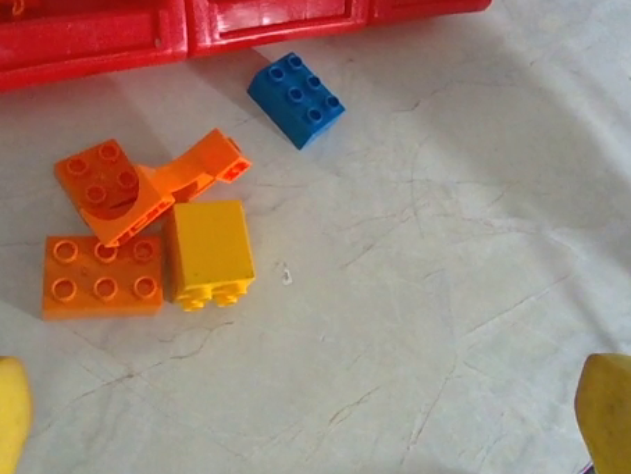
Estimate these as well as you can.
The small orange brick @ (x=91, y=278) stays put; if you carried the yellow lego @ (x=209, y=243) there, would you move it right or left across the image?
left
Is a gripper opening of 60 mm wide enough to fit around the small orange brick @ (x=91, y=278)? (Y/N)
Y
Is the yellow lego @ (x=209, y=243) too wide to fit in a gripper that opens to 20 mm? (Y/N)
Y
